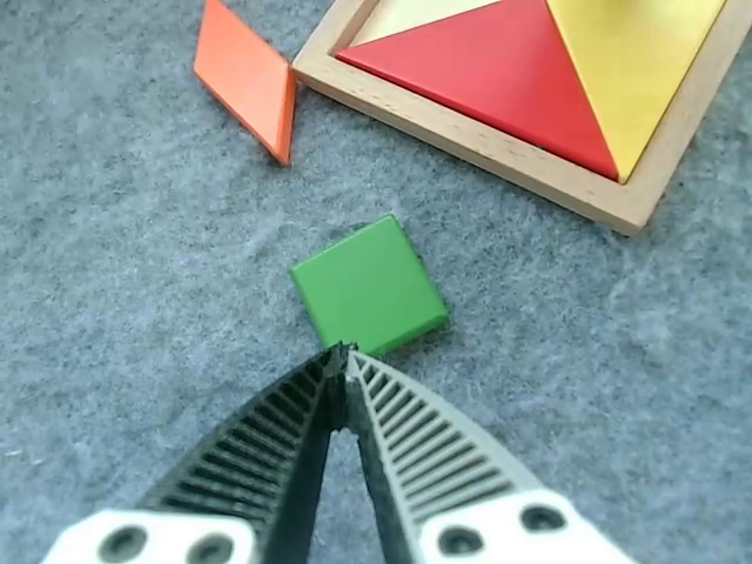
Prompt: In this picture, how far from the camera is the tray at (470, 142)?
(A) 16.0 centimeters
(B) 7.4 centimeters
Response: (A)

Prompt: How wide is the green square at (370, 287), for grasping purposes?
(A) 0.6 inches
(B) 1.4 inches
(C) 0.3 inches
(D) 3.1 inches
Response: (B)

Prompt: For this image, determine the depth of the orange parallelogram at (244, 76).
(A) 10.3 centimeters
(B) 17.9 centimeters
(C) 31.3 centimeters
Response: (B)

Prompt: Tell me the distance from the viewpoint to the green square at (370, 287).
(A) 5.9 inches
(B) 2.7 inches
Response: (A)

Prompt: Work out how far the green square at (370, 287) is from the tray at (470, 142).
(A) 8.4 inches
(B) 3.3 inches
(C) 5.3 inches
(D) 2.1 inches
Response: (D)

